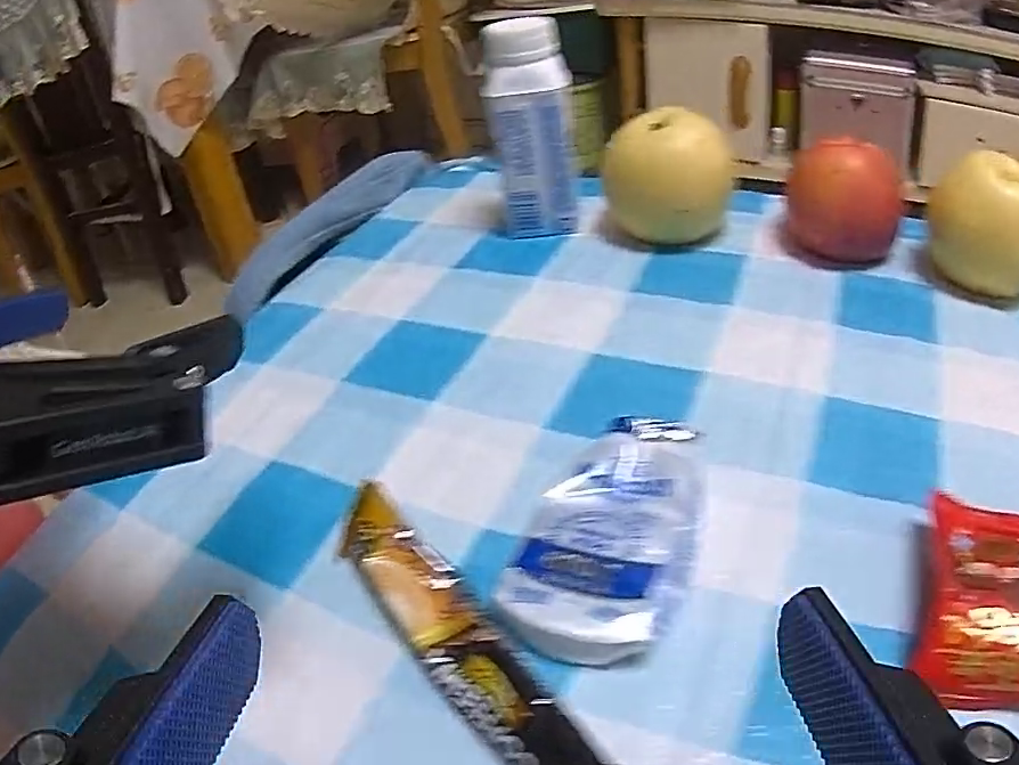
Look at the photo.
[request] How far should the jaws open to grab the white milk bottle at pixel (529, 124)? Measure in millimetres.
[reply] 49 mm
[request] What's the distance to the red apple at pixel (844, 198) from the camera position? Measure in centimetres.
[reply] 33.9 cm
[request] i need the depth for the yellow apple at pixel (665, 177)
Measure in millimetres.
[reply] 370 mm
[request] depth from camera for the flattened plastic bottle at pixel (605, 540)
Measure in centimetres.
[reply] 22.2 cm
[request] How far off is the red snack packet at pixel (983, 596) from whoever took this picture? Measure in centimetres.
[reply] 17.8 cm
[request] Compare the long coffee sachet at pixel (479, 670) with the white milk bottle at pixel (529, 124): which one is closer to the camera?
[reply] the long coffee sachet
